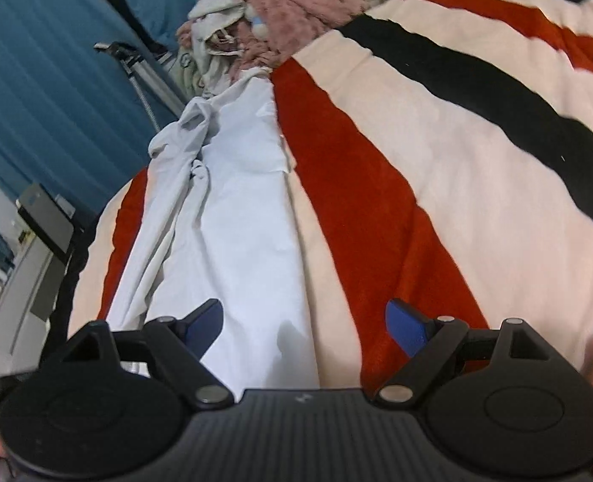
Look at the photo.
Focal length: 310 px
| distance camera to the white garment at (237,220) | 33 centimeters. |
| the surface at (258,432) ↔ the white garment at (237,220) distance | 30 centimeters. |
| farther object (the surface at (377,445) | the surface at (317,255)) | The surface at (317,255). |
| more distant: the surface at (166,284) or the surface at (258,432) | The surface at (166,284). |
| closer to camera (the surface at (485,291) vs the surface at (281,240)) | The surface at (485,291). |
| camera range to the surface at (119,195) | 69 centimeters. |
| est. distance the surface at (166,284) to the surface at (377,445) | 35 centimeters. |
